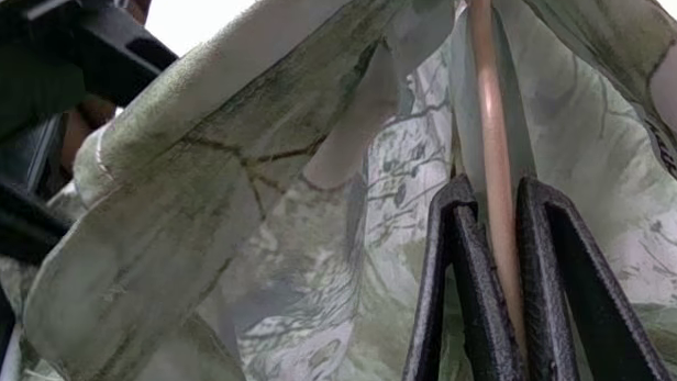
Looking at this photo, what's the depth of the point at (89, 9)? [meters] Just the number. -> 0.246
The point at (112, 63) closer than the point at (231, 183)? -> nope
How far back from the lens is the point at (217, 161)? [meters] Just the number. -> 0.146
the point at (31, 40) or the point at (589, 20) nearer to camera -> point at (589, 20)
